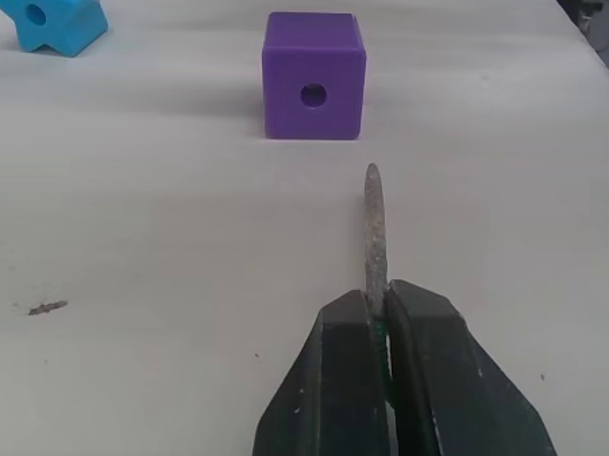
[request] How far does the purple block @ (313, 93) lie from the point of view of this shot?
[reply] about 0.160 m
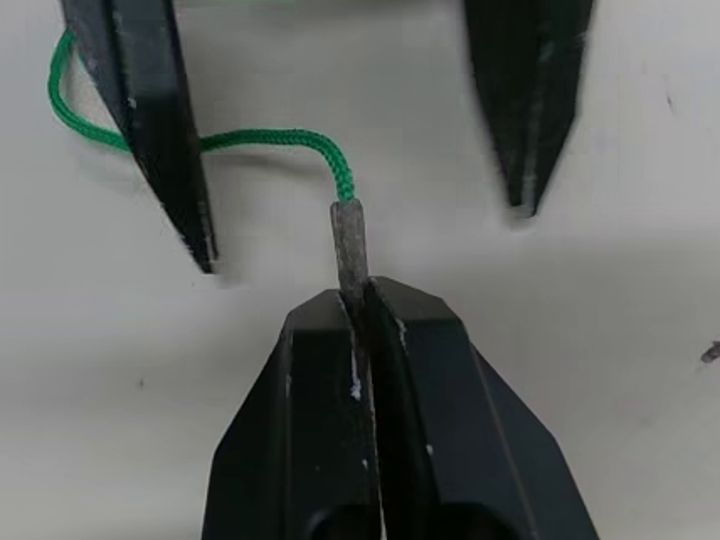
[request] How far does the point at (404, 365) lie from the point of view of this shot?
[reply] about 0.073 m
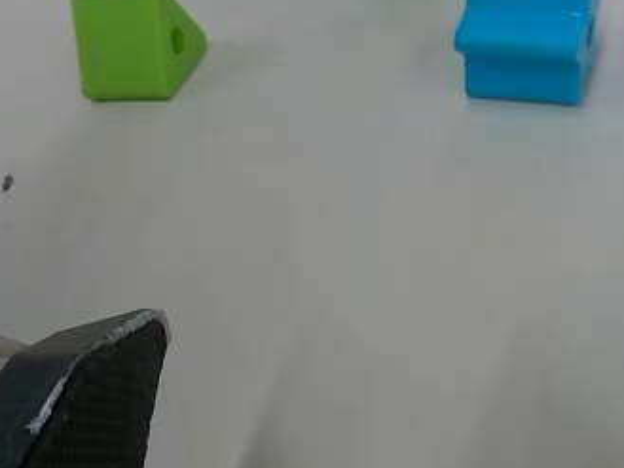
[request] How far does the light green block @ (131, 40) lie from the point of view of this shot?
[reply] about 0.223 m
